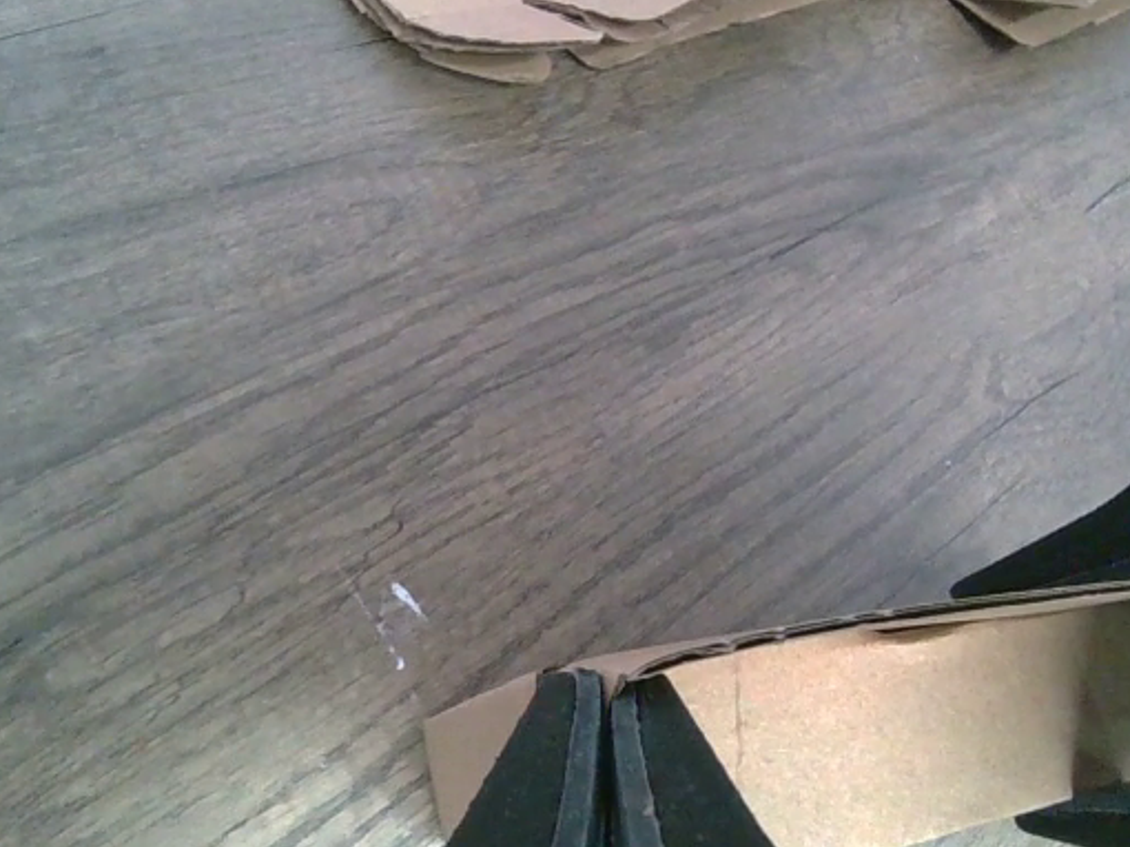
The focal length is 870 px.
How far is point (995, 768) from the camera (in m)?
0.121
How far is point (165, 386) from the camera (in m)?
0.241
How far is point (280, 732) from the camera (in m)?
0.215
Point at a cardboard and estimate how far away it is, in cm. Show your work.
Pixel: (874, 732)
Edge pixels: (938, 608), (972, 825)
Span in pixels = √((972 - 938)² + (825 - 608)²) = 220 px
Actual span ≈ 2.9 cm
Distance from the camera = focal length × actual span / span in pixels = 870 × 2.9 / 220 = 11.5 cm
